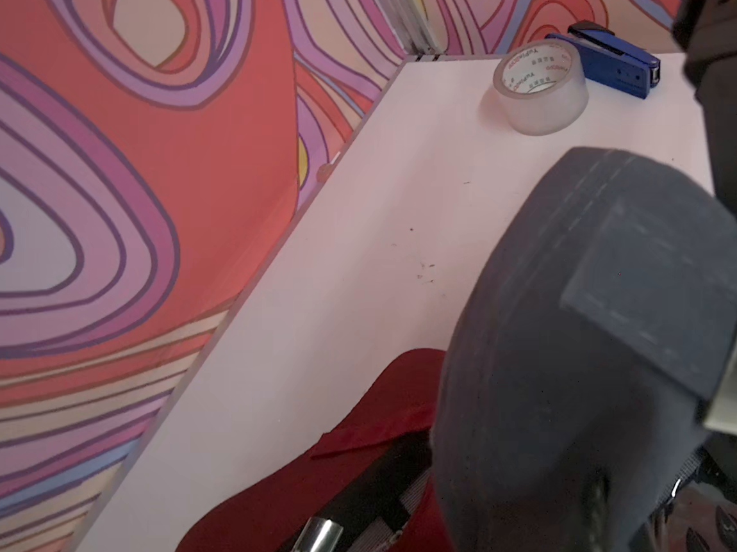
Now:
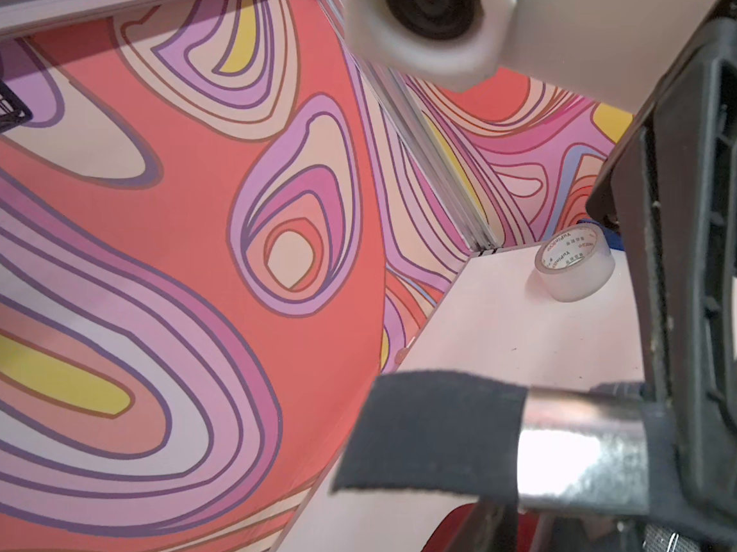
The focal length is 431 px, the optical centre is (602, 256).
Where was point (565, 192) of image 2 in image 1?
out of view
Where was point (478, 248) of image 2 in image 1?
[414, 51]
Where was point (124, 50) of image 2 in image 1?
out of view
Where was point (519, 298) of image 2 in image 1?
[471, 122]
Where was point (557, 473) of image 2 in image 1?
moved
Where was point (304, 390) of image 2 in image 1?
[202, 203]
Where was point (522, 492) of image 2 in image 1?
moved
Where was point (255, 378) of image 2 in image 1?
[127, 183]
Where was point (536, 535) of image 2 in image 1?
moved
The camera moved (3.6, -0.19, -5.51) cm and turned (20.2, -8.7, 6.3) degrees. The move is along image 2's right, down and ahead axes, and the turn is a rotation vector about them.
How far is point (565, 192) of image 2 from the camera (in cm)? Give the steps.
In image 1: out of view, so can't triangulate
Depth ≈ 71.9 cm
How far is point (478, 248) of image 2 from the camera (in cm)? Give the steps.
In image 1: (414, 51)
Lens distortion: small, but non-square pixels can throw off triangulation
Depth ≈ 81.6 cm
